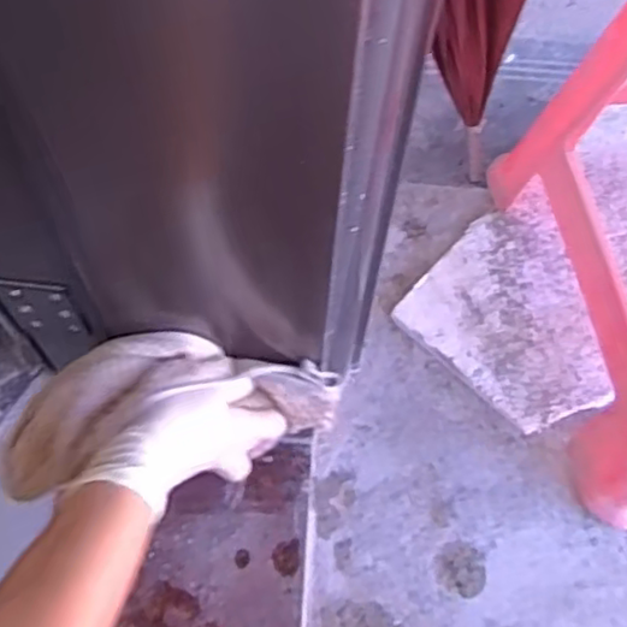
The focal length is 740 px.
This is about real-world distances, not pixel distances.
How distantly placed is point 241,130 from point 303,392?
0.22m

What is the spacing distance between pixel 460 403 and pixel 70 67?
18.38 inches

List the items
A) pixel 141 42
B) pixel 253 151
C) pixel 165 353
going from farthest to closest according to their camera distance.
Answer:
1. pixel 253 151
2. pixel 141 42
3. pixel 165 353

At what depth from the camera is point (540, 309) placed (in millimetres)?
759

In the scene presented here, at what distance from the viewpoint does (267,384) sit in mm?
515

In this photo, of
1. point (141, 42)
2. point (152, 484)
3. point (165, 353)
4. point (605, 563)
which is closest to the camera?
point (152, 484)

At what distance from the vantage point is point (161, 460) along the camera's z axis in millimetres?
436

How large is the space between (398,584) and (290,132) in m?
0.39

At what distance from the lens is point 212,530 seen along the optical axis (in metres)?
0.66

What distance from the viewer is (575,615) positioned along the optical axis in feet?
2.23

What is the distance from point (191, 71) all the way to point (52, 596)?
0.37 metres

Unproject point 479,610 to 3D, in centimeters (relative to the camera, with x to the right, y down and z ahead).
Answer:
(13.3, 23.2, 67.6)

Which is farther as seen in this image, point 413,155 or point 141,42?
point 413,155

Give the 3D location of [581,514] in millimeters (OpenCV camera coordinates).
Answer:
(232, 165, 707)

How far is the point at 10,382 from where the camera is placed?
2.225ft

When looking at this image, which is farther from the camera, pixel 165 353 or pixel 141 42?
pixel 141 42

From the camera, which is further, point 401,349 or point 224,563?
point 401,349

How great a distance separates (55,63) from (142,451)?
30.4 centimetres

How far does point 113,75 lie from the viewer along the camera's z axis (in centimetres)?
55.3

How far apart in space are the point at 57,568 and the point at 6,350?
1.026 feet

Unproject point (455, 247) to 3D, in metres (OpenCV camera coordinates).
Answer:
(0.148, -0.074, 0.781)

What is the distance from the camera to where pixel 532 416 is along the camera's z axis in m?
0.72

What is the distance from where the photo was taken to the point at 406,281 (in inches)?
30.54
